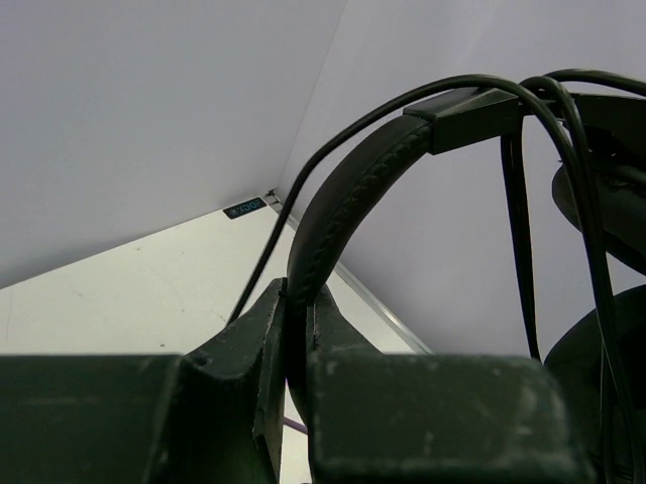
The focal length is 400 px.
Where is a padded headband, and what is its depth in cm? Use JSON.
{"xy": [357, 184], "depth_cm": 11.3}
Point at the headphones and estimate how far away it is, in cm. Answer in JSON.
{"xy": [607, 196], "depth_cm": 12.9}
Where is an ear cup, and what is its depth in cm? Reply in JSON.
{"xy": [572, 360], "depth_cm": 16.8}
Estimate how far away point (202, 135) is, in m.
0.70
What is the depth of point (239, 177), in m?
0.87
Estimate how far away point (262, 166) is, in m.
0.90
